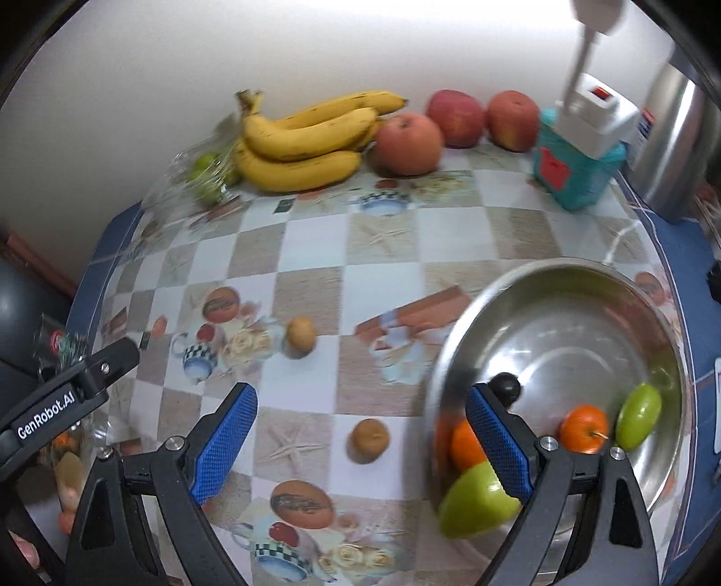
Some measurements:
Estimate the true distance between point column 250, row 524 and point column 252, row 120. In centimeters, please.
42.3 centimetres
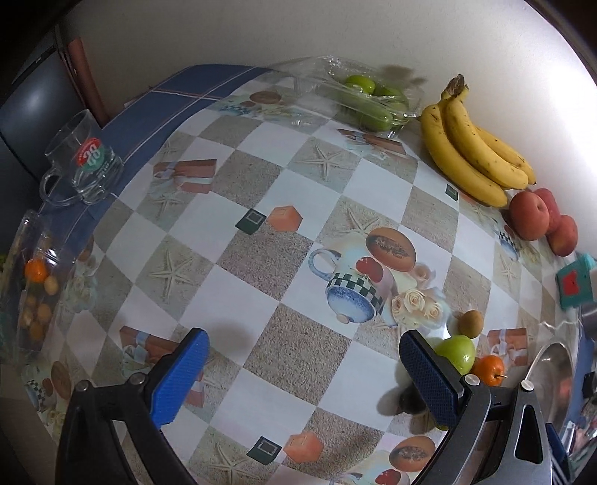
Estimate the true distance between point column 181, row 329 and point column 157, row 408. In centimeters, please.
12.7 centimetres
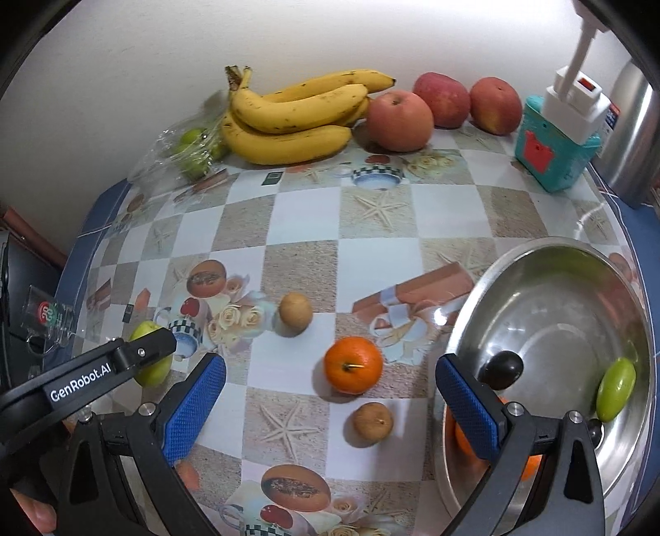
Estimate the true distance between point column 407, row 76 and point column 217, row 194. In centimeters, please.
30.7 centimetres
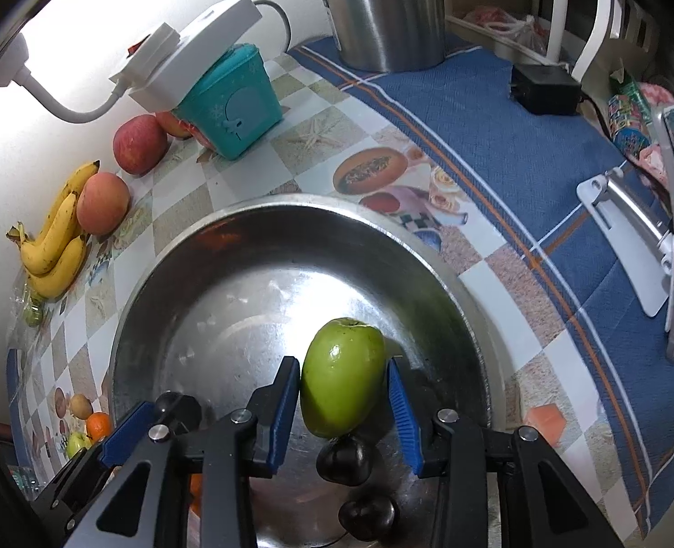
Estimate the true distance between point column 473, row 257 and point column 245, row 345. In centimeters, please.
14.4 centimetres
